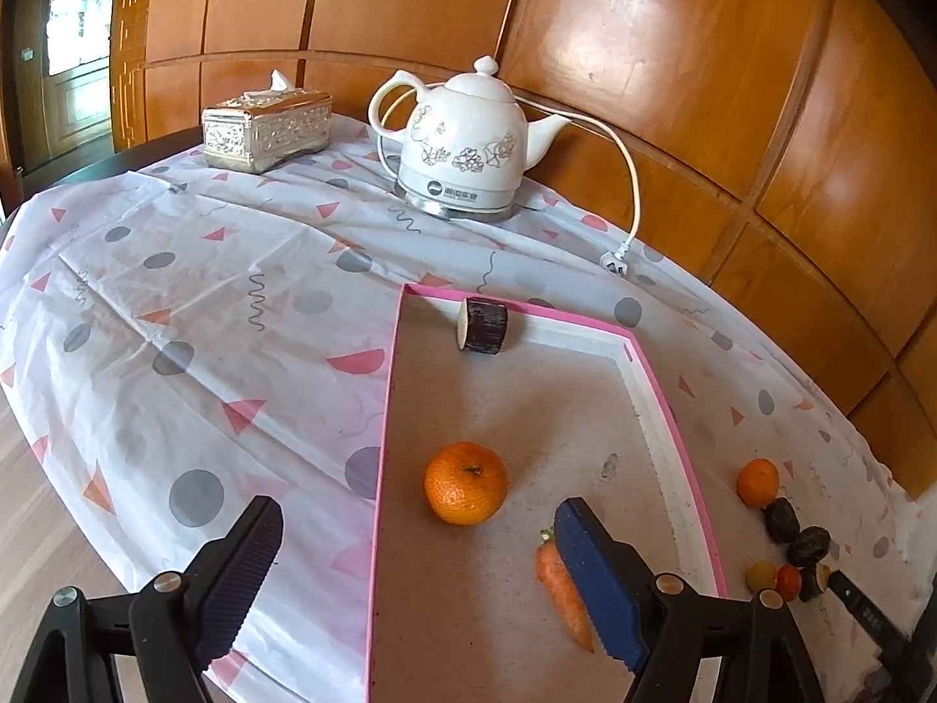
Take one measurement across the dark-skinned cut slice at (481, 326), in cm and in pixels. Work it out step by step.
Actual size ≈ 3.6 cm
Edge pixels: (478, 352), (486, 298)
Size in the image = √((486 − 478)² + (352 − 298)²) = 55 px
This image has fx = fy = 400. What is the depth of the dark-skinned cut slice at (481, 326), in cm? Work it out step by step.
Distance = focal length × actual size / size in the image = 400 × 3.6 / 55 = 26.2 cm
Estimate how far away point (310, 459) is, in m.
0.20
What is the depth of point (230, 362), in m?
0.23
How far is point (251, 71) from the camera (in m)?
0.58
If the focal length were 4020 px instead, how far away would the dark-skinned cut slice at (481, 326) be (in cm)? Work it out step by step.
Distance = focal length × actual size / size in the image = 4020 × 3.6 / 55 = 263.1 cm
